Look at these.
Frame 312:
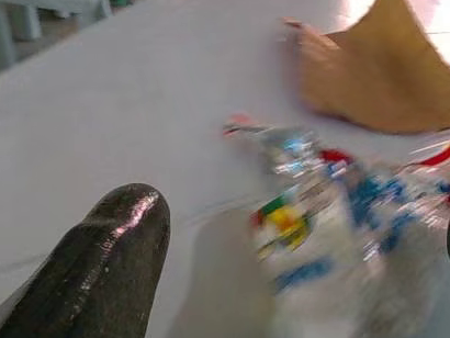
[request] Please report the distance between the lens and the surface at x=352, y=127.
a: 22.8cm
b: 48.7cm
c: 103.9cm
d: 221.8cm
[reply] a
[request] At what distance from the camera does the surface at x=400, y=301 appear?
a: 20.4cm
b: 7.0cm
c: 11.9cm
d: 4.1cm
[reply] c
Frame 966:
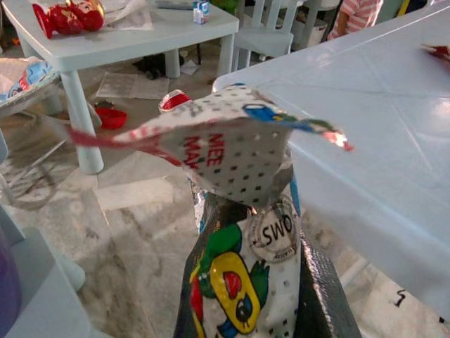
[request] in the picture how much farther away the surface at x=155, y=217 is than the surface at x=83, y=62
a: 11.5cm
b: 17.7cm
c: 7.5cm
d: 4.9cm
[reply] b
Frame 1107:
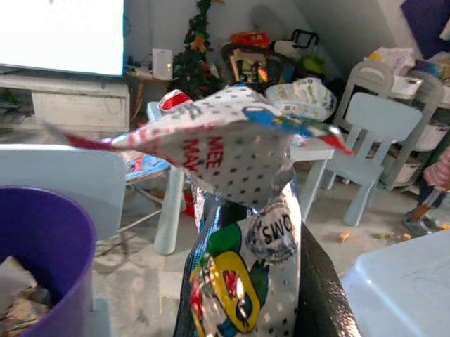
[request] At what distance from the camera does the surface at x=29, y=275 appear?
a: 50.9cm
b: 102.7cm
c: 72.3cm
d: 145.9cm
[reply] a
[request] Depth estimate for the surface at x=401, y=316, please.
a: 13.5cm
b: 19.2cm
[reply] b
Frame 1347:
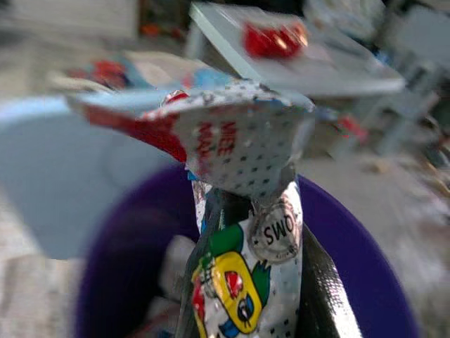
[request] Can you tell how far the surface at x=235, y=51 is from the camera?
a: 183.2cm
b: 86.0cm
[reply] b
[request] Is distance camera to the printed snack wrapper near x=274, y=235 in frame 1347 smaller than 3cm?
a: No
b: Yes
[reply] a
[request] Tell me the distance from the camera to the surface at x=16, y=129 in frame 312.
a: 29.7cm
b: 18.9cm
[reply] b
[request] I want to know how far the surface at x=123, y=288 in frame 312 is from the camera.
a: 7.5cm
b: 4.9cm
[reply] a
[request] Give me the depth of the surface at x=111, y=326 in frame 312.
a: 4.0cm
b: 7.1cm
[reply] b
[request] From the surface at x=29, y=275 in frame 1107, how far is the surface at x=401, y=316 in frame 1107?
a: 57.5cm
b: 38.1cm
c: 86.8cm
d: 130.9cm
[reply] a
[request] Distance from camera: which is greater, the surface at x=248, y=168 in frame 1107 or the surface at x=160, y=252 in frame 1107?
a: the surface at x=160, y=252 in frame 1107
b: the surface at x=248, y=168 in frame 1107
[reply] a
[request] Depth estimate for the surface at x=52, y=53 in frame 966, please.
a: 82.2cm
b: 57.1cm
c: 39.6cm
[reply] a
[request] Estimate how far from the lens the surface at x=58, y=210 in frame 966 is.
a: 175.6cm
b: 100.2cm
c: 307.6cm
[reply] b
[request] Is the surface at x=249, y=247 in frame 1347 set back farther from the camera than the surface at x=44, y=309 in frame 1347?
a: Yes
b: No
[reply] b
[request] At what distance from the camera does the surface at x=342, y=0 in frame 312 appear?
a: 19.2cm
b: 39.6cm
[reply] b
